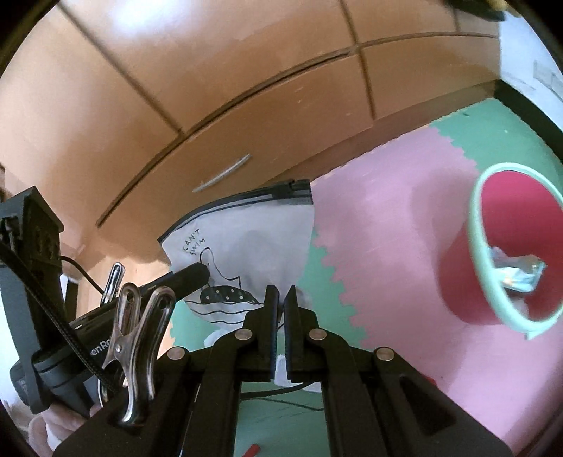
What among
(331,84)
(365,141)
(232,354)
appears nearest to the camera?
(232,354)

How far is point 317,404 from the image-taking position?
365 millimetres

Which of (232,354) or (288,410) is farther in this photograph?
(288,410)

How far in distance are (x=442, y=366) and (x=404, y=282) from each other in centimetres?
21.5

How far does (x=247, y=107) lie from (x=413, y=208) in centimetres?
44.6

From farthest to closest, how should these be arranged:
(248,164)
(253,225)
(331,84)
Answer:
(248,164)
(331,84)
(253,225)

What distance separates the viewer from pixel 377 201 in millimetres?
519

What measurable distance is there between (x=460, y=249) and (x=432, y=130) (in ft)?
1.380

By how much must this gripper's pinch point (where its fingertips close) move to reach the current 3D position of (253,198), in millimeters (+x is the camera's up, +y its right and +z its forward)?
(60, -19, 4)

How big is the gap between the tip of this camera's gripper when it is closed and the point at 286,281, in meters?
0.012

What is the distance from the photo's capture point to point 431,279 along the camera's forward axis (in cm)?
38.5

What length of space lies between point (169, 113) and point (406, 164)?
1.972 ft

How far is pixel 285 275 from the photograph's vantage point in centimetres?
12.5

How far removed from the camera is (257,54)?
0.903 ft

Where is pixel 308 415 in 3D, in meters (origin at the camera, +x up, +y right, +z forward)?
(-0.401, 0.059, 0.359)

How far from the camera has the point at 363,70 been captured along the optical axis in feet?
1.117

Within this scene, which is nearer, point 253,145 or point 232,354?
point 232,354

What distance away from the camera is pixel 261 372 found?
6.6cm

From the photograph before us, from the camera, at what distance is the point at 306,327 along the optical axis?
8.4 centimetres

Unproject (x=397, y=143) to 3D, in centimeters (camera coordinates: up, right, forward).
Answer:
(29.2, 36.3, 56.5)

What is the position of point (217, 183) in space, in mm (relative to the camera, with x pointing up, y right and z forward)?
(124, -150, 483)

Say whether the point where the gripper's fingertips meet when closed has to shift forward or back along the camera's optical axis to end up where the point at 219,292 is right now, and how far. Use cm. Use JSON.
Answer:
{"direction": "forward", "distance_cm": 2.8}

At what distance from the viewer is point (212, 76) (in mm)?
285

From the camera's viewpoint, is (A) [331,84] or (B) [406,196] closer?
(A) [331,84]

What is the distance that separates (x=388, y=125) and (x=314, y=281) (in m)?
0.494

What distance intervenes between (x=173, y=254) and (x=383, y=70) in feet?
1.767

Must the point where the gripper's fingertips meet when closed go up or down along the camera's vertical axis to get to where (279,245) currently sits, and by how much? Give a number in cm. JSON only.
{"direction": "up", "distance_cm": 3.1}
